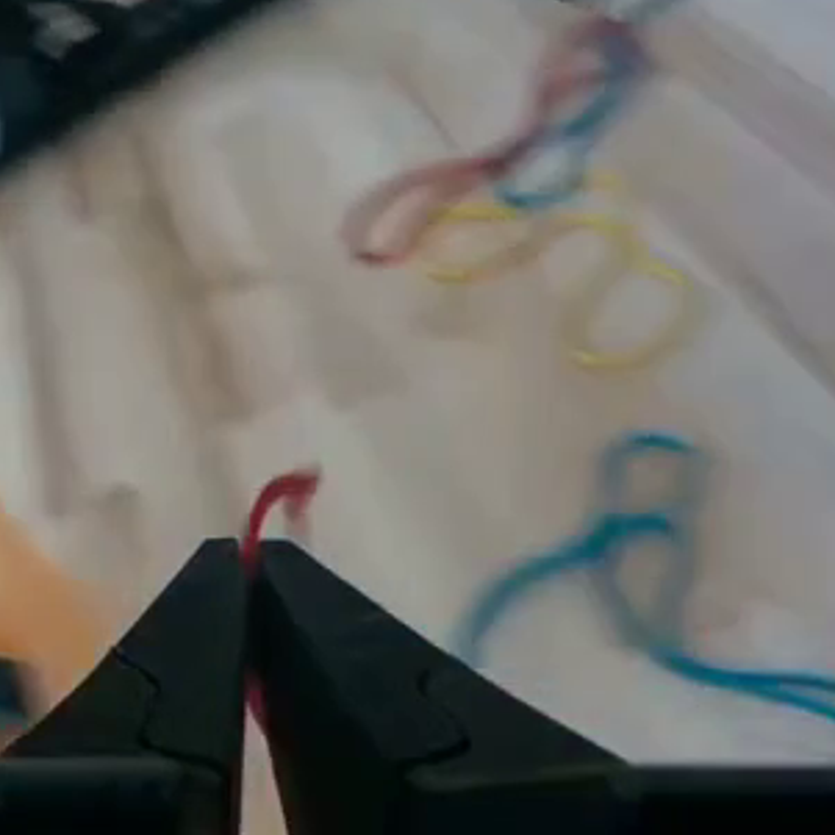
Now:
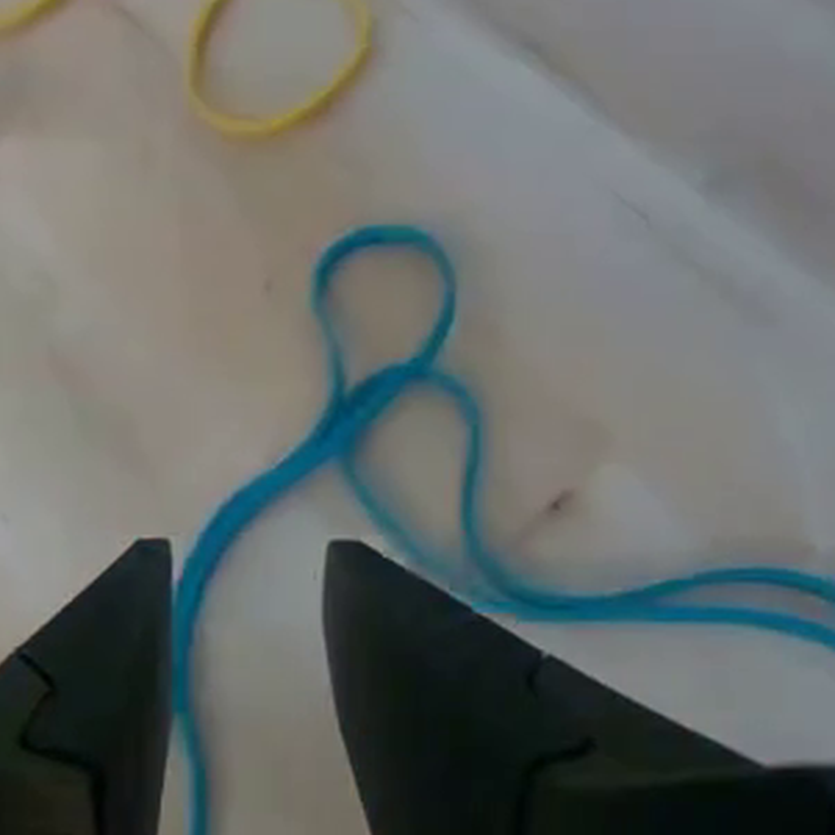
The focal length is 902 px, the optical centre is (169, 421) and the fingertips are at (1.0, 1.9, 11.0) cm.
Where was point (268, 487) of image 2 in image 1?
[544, 565]
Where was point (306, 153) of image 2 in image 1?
[627, 383]
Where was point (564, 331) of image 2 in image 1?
[763, 521]
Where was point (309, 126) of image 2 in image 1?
[634, 368]
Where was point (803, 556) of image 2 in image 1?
out of view
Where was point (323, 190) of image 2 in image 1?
[629, 406]
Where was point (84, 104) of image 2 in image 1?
[499, 329]
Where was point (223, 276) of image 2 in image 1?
[553, 443]
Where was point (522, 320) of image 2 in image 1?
[738, 508]
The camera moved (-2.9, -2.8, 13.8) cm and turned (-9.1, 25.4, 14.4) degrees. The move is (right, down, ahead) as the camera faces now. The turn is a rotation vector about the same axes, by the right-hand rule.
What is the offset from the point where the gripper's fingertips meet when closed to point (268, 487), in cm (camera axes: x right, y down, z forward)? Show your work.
Same point in image 1: (544, 565)
Lens distortion: small
With the camera's turn undone = (544, 565) rotated by (9.1, -25.4, -14.4) degrees = (131, 373)
Parallax in x = 131 - 268 = -137 px
Pixels from centre = 131 - 169 = -38 px
Depth = (focal length * move right - pixels from centre * move ahead) / parallax = (902 * (-2.9) - (-38) * 13.8) / (-137) = (-2615.8 - (-524.4)) / (-137) = -2091.4 / (-137) = 15.3 cm
Right of the camera = (x - centre x) * depth / focal length = (268 - 169) * 15.3 / 902 = 1.7 cm
Down from the camera = (y - centre y) * depth / focal length = (487 - 421) * 15.3 / 902 = 1.1 cm
Offset = (right, down, depth) - fingertips = (1.7, 1.1, 15.3) - (1.0, 1.9, 11.0) = (0.7, -0.8, 4.3) cm
Between the fingers? no
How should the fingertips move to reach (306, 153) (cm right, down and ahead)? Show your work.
Same point in image 1: (627, 383)
Lens distortion: small
With the camera's turn undone = (627, 383) rotated by (9.1, -25.4, -14.4) degrees = (163, 192)
Parallax in x = 163 - 306 = -143 px
Pixels from centre = 163 - 169 = -6 px
Depth = (focal length * move right - pixels from centre * move ahead) / parallax = (902 * (-2.9) - (-6) * 13.8) / (-143) = (-2615.8 - (-82.8)) / (-143) = -2533 / (-143) = 17.7 cm
Right of the camera = (x - centre x) * depth / focal length = (306 - 169) * 17.7 / 902 = 2.7 cm
Down from the camera = (y - centre y) * depth / focal length = (153 - 421) * 17.7 / 902 = -5.3 cm
Offset = (right, down, depth) - fingertips = (2.7, -5.3, 17.7) - (1.0, 1.9, 11.0) = (1.7, -7.2, 6.7) cm
Between the fingers? no
